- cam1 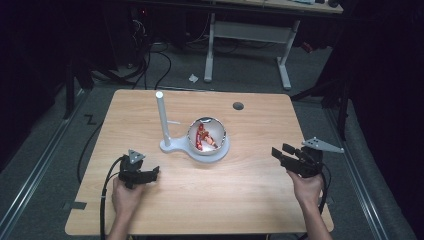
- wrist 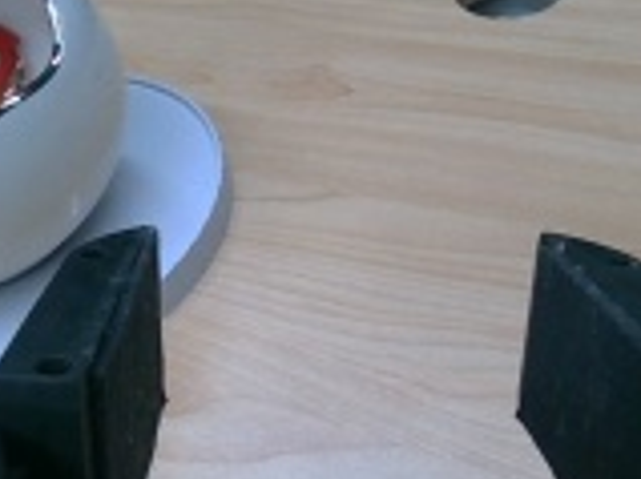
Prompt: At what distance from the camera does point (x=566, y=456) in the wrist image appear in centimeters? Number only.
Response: 9.6

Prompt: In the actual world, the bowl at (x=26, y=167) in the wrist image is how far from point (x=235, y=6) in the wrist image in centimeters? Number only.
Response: 21.3

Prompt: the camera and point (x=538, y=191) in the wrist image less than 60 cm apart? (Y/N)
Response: Y

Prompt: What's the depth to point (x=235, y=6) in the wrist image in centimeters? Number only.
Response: 44.3

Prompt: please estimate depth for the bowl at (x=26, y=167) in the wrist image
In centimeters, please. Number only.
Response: 25.8

